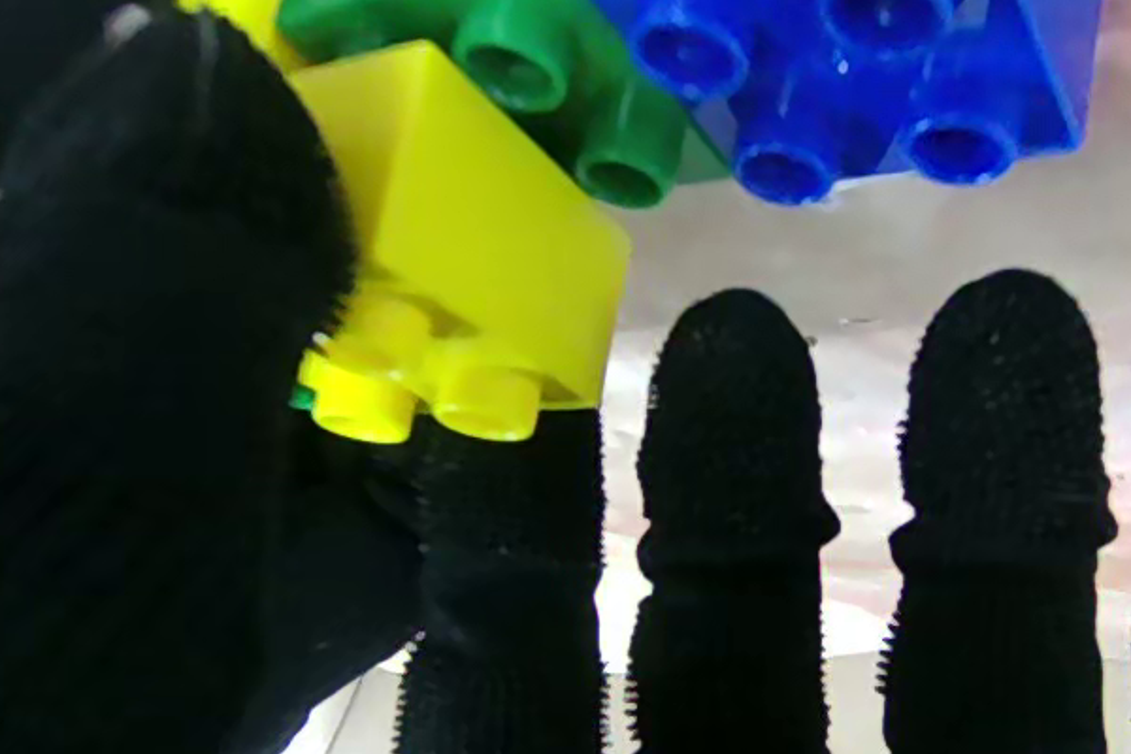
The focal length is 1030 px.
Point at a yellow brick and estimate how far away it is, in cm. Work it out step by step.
Position in the image: (479, 323)
Edge pixels: (458, 71), (467, 435)
Apparent span = √((467 − 458)² + (435 − 71)²) = 364 px
Physical span ≈ 3.2 cm
Depth = focal length × physical span ÷ apparent span = 1030 × 3.2 ÷ 364 = 9.1 cm
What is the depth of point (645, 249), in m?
0.17
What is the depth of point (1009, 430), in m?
0.11
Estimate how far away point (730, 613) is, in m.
0.12
